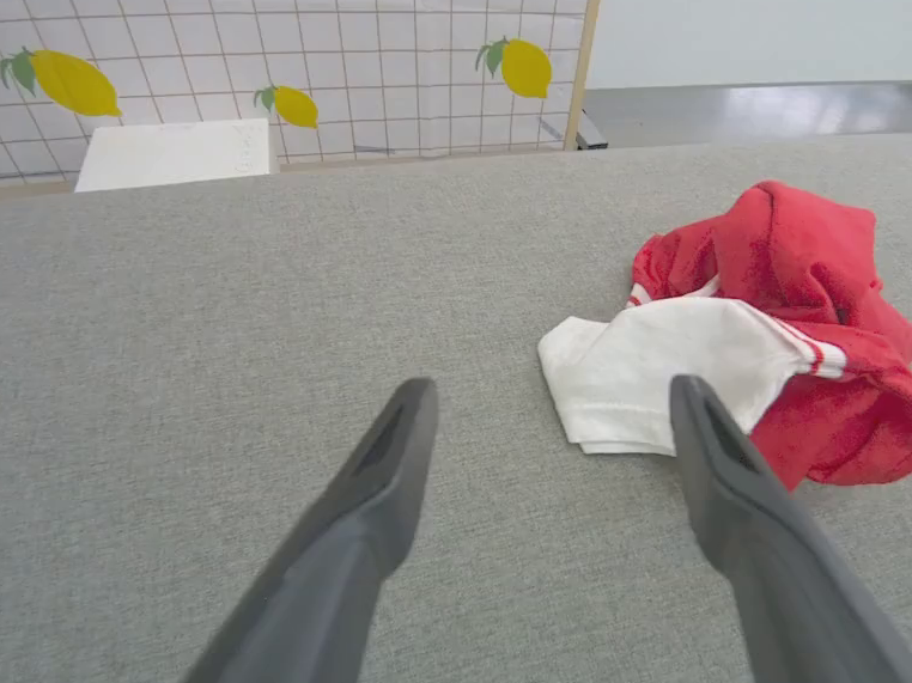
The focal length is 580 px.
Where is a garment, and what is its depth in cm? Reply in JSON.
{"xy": [760, 313], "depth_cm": 22.1}
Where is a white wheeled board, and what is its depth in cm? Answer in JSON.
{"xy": [739, 14], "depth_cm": 112.3}
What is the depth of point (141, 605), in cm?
20.0
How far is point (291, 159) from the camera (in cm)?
87.9
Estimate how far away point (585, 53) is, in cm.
88.6
